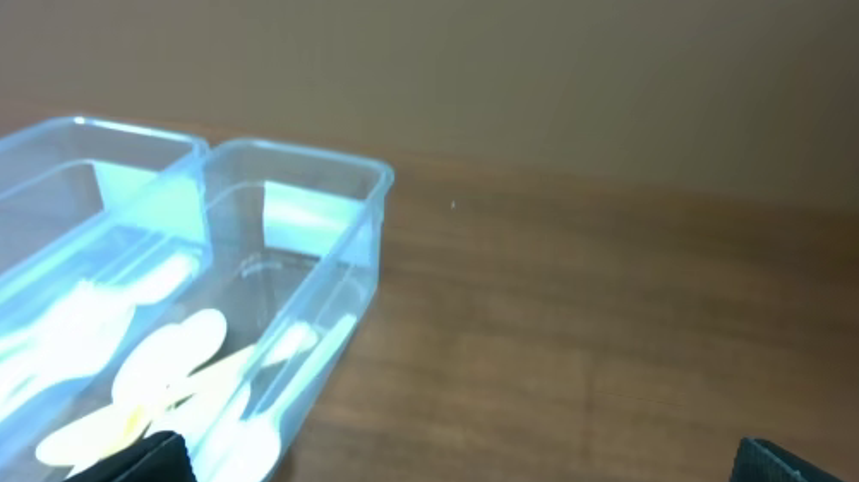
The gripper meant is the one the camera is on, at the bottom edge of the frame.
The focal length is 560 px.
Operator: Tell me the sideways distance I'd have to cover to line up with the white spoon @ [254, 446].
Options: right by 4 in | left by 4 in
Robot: left by 4 in
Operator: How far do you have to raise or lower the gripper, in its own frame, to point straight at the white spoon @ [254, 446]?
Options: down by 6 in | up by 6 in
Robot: down by 6 in
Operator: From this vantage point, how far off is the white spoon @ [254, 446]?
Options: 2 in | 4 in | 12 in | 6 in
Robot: 12 in
